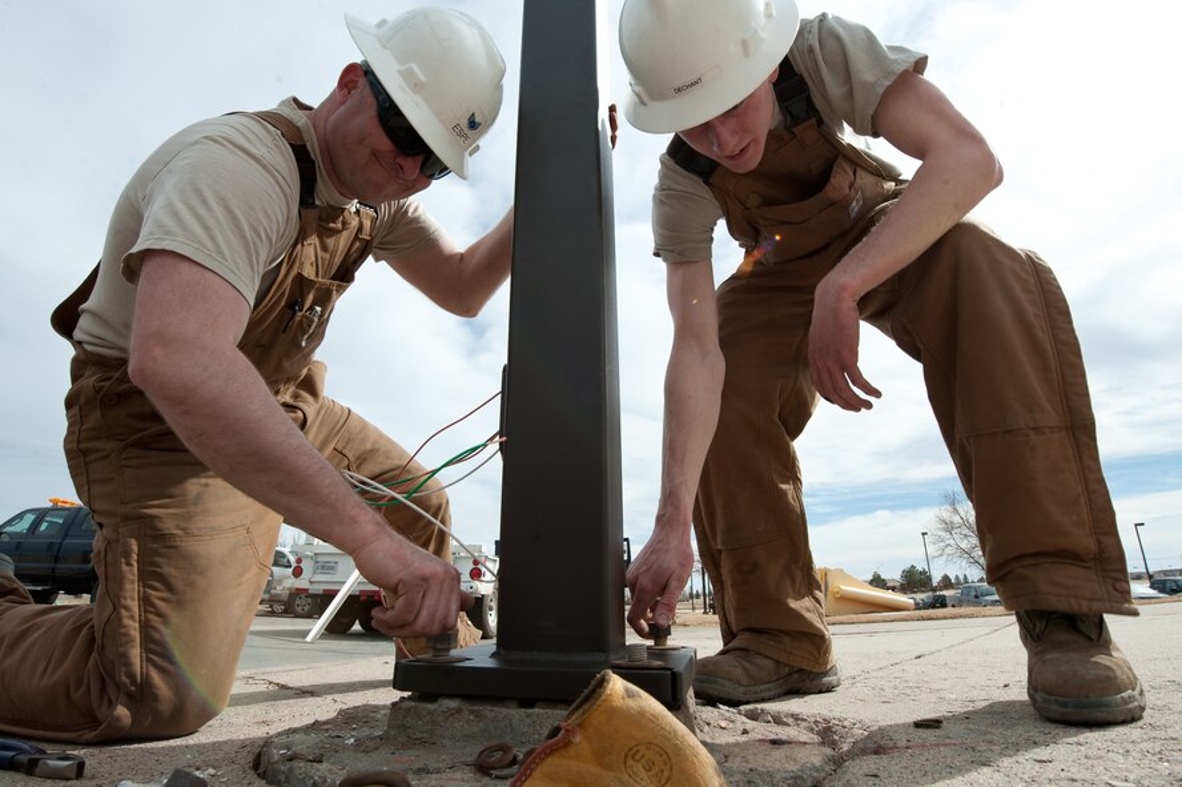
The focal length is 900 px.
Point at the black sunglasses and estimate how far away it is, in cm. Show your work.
Pixel: (402, 128)
Opposite edges: (361, 61), (438, 179)
Apparent size = √((438 - 361)² + (179 - 61)²) = 141 px
Real size ≈ 21.4 cm
Depth = focal length · real size / apparent size = 900 · 21.4 / 141 = 136.6 cm
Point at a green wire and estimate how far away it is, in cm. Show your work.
Pixel: (426, 476)
Opposite edges: (370, 506), (486, 442)
Apparent size = √((486 - 370)² + (506 - 442)²) = 132 px
Real size ≈ 21.6 cm
Depth = focal length · real size / apparent size = 900 · 21.6 / 132 = 147.3 cm
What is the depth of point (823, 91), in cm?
139.2
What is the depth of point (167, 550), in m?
1.43
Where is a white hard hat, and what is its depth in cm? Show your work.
Pixel: (437, 76)
Opposite edges: (394, 17), (481, 136)
Apparent size = √((481 - 394)² + (136 - 17)²) = 147 px
Real size ≈ 22.9 cm
Depth = focal length · real size / apparent size = 900 · 22.9 / 147 = 140.2 cm
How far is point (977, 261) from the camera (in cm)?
124.1
